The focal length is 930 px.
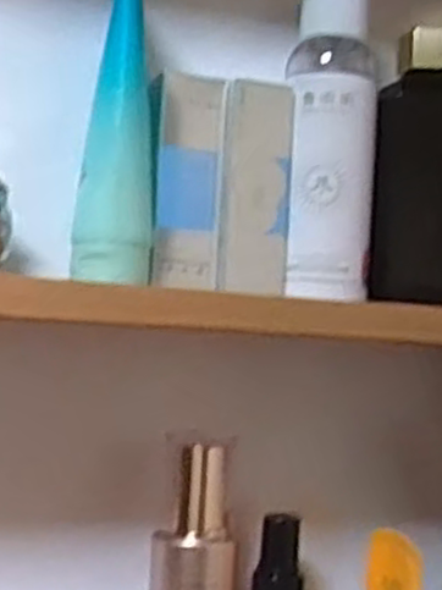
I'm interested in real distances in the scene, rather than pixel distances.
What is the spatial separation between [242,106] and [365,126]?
0.216ft

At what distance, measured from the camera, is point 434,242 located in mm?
492

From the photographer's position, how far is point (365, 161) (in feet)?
1.57

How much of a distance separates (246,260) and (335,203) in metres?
0.05

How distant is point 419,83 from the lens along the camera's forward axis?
1.608 feet

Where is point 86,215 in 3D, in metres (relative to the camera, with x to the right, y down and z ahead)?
(-0.064, -0.038, 0.443)

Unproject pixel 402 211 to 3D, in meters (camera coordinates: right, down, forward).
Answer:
(0.097, -0.044, 0.491)

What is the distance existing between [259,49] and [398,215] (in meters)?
0.12

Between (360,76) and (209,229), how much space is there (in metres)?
0.11

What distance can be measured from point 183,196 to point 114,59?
7.4 cm

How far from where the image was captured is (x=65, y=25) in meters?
0.51

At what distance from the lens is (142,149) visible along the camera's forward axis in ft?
1.47

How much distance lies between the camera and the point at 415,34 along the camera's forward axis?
49.0 cm

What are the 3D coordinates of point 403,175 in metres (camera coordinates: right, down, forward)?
(0.098, -0.064, 0.493)

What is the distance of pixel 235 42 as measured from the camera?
50.2 centimetres

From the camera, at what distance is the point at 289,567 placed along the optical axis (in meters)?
0.46

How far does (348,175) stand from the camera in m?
0.47
